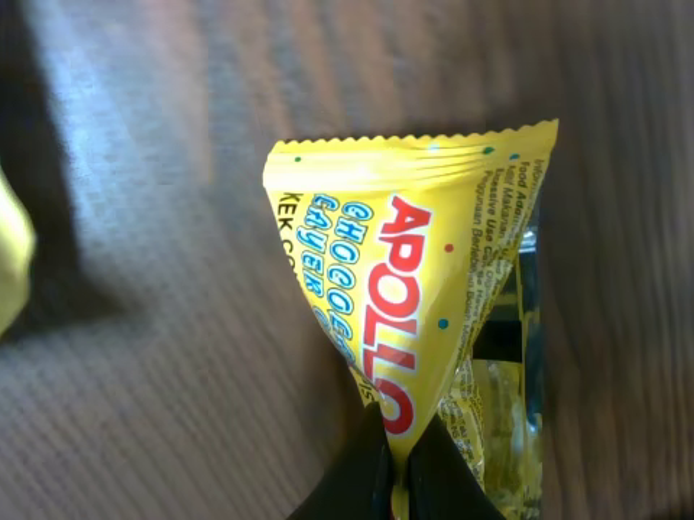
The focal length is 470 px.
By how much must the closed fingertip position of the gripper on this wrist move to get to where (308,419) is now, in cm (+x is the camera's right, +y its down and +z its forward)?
(-1.9, 0.7, 2.6)

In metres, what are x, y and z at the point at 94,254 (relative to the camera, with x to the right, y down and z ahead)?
(-0.051, -0.001, 0.101)

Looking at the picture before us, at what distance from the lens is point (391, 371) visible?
7.9cm

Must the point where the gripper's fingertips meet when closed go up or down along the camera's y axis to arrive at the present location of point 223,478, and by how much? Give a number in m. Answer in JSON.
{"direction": "down", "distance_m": 0.021}

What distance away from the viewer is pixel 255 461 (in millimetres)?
122

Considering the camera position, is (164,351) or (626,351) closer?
(164,351)

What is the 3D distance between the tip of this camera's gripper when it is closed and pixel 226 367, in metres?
0.042

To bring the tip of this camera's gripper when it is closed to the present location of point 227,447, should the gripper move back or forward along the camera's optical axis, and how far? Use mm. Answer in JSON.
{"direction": "forward", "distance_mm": 25}

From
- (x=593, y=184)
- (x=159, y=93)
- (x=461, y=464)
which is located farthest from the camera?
(x=593, y=184)

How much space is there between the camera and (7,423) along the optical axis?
0.109 m

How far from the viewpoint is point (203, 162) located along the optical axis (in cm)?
9.9

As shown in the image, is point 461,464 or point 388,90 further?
point 388,90

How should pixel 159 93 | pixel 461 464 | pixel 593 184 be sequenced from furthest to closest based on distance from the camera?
pixel 593 184 → pixel 159 93 → pixel 461 464

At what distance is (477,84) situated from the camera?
0.338 ft

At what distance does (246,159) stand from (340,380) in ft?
0.190

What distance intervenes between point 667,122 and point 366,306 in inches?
3.76

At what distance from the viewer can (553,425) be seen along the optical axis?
0.135 meters

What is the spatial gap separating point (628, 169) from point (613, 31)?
3.4 centimetres

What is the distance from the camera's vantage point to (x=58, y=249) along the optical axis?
3.93 inches

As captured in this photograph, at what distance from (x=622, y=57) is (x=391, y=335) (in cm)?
8.9

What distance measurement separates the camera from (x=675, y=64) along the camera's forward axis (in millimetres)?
109

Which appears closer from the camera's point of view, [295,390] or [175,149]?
[175,149]

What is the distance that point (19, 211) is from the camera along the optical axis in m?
0.089

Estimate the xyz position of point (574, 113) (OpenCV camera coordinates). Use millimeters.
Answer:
(55, -36, 108)

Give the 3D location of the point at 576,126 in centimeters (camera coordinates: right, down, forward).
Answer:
(5.6, -3.3, 10.9)

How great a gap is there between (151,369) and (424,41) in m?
0.094

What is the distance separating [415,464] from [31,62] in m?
0.096
